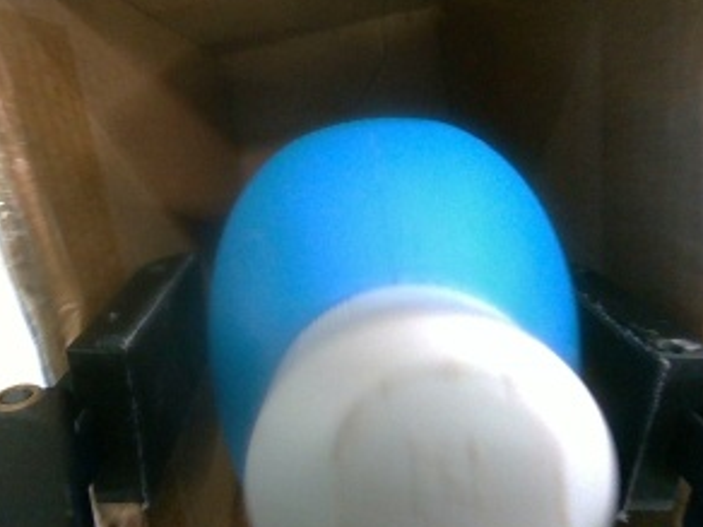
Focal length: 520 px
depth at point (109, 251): 0.076 m
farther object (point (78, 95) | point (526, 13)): point (526, 13)
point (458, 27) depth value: 0.186 m
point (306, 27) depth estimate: 0.199 m
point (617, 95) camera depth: 0.092 m
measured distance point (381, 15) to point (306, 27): 0.033 m
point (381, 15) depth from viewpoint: 0.211 m
